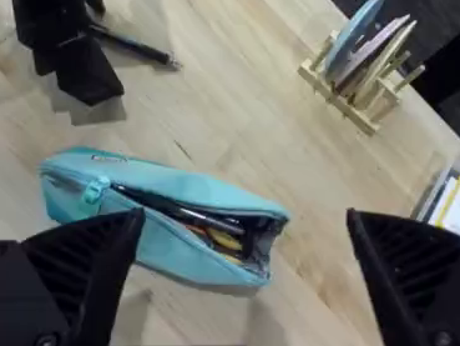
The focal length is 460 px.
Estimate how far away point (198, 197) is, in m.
0.409
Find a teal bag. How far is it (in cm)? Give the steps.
Position in the image: (215, 226)
Edge pixels: (41, 177), (268, 252)
Apparent size = √((268 − 41)² + (252 − 177)²) = 239 px
True size ≈ 22.3 cm
Depth = focal length × true size ÷ apparent size = 460 × 22.3 ÷ 239 = 42.9 cm
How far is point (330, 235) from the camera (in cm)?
52.8
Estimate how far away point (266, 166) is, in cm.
52.9
